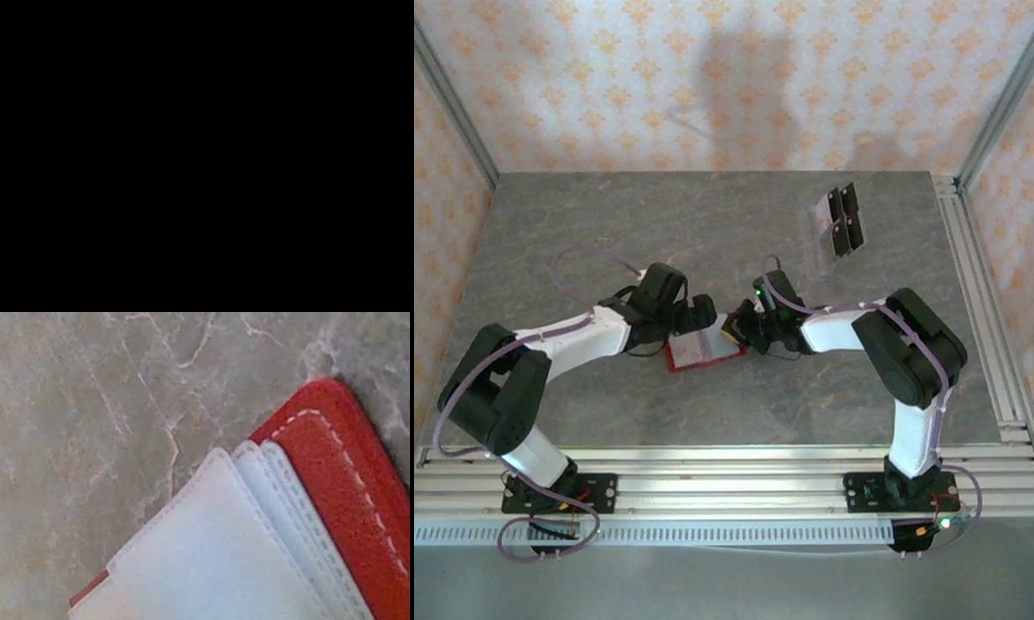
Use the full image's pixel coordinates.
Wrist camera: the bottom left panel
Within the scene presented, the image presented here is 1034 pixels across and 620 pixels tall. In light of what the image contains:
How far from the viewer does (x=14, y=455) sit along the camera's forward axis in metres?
0.232

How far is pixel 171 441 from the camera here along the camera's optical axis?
120 millimetres

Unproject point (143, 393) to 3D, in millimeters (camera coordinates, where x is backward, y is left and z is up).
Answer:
(-124, 12, 14)

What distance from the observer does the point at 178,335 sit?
4.12 inches

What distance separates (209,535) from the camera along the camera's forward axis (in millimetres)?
107

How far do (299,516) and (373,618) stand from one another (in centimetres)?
1.7

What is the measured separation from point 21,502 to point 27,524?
0.010 m

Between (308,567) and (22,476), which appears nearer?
(308,567)

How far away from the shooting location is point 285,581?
91 millimetres

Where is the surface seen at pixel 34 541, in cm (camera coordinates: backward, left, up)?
(-25.0, 6.5, -2.9)

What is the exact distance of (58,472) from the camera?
0.192 metres

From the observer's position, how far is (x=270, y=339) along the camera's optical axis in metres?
0.084

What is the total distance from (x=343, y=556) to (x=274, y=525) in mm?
14

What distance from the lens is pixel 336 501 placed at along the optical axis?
7.8 cm

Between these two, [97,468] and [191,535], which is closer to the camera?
[191,535]

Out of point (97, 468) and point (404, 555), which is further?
point (97, 468)
